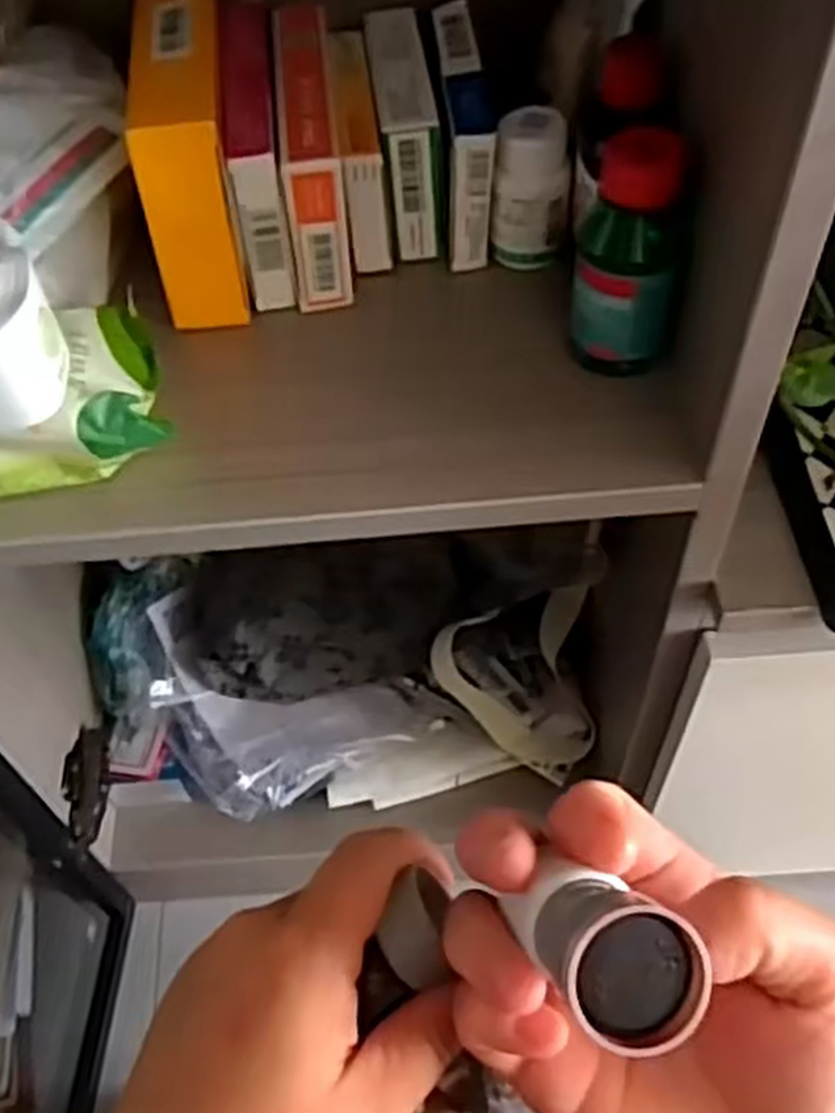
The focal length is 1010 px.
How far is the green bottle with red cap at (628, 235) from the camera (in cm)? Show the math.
Endpoints: (642, 125), (615, 375)
Physical size ≈ 10.6 cm
Apparent size = sqrt((642 - 615)^2 + (375 - 125)^2) = 251 px
Depth = focal length * physical size / apparent size = 1010 * 10.6 / 251 = 42.7 cm
